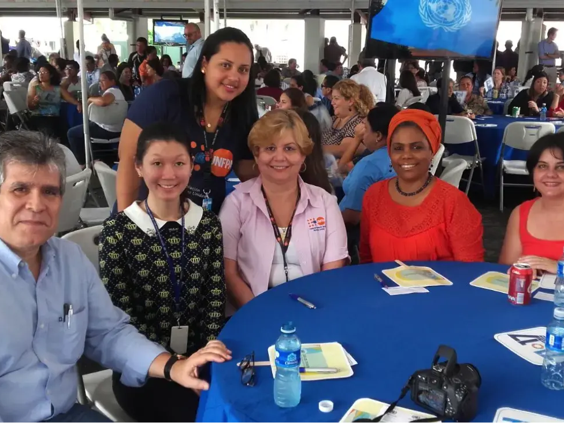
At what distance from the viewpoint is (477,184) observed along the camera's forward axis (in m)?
6.55

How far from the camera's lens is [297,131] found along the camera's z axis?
7.87 ft

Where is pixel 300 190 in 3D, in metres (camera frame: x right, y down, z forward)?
(0.08, -0.09, 2.45)

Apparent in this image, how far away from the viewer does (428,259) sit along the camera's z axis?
2541mm

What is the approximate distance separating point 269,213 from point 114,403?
3.08ft

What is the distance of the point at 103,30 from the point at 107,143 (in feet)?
47.0

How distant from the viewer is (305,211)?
2.40m

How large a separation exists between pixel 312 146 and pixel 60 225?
1.72 metres

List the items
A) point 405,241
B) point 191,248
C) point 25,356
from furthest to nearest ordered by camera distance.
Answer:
point 405,241 → point 191,248 → point 25,356

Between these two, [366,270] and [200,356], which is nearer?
[200,356]

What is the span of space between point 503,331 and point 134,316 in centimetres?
124

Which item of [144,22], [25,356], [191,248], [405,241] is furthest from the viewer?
[144,22]

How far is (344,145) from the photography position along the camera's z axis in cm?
493

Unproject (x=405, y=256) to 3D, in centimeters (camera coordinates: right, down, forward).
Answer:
(55, 20, 251)

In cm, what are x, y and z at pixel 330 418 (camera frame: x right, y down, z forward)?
(10, 44, 122)

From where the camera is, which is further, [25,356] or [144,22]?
[144,22]

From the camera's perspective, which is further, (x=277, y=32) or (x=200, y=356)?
(x=277, y=32)

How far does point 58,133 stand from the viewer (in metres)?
8.12

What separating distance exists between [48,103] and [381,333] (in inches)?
289

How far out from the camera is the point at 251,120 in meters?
2.70

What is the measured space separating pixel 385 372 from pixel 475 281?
811mm

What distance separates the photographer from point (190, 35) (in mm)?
7090

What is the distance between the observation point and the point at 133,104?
2.55 m
